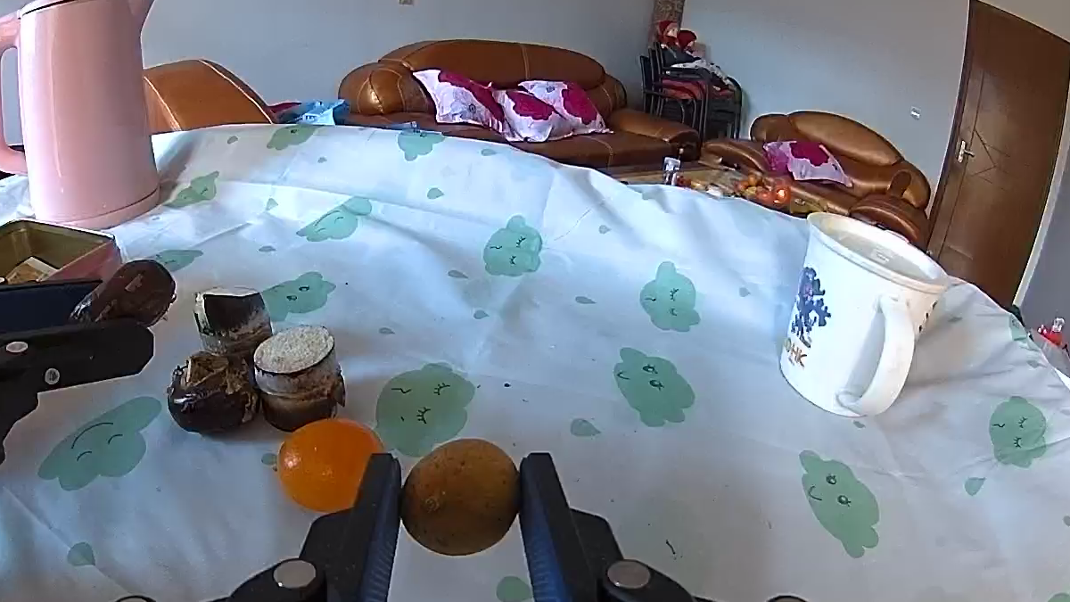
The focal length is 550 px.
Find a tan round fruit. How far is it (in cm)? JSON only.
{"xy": [460, 492], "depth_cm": 10.9}
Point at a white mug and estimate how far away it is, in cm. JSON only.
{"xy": [867, 295], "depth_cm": 22.6}
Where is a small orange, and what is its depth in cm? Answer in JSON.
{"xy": [322, 460], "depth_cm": 18.2}
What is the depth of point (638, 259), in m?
0.383
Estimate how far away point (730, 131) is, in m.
3.589
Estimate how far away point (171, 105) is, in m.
1.236
